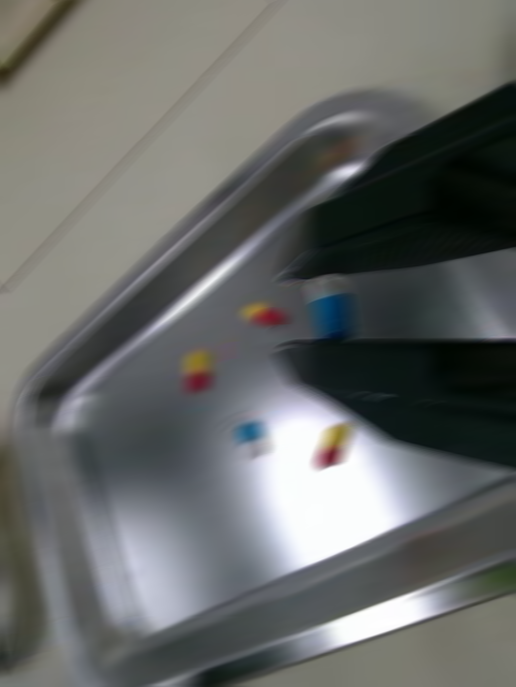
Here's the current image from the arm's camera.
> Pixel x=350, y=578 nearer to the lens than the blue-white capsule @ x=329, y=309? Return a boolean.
false
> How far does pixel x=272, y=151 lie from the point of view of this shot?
20.6 cm
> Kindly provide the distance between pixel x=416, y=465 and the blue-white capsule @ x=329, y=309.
11.4 cm
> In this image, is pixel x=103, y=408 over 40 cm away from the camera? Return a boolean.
false
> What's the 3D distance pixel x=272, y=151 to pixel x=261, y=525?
18.6 cm
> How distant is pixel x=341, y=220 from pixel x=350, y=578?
16.6 cm
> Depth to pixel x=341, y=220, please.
7.0 cm
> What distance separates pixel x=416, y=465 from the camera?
17.8 cm
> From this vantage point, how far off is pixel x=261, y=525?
21.0 cm
